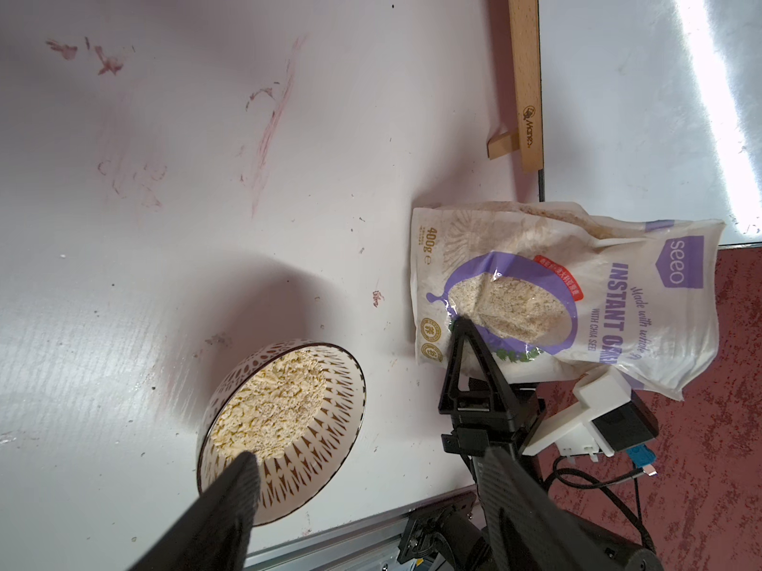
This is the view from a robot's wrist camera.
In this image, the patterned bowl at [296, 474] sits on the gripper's left.
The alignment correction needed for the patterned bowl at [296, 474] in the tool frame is 5.4 centimeters to the left and 13.4 centimeters down.
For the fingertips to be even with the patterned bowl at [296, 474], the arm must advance 8.8 centimeters.
